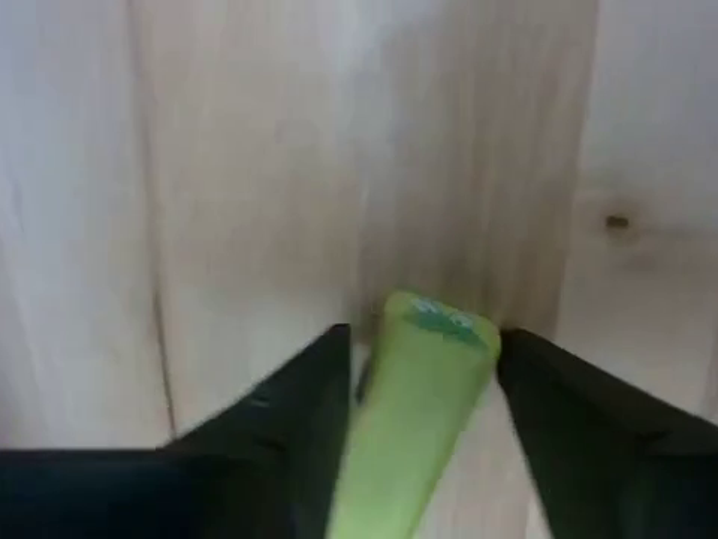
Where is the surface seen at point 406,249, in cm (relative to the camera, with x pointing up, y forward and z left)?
(0.3, 7.9, -0.8)

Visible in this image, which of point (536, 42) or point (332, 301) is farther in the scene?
point (332, 301)

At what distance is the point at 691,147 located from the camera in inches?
2.58

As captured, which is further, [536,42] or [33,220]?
[33,220]

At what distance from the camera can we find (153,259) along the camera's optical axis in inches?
3.56

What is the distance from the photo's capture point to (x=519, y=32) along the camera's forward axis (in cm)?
6.6

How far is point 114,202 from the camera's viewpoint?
3.46 inches

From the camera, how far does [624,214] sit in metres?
0.071

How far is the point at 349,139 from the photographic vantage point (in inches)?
2.91

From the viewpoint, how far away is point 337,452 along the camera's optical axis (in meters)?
0.086

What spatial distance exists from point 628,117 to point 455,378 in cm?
4.9

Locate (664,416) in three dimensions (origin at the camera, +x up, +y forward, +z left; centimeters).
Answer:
(-2.0, 6.2, -4.1)

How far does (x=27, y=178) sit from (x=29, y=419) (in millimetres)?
56

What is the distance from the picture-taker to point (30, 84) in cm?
8.2

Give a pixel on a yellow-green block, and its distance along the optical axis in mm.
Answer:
[422,373], 84 mm

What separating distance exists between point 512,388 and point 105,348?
7.8 cm
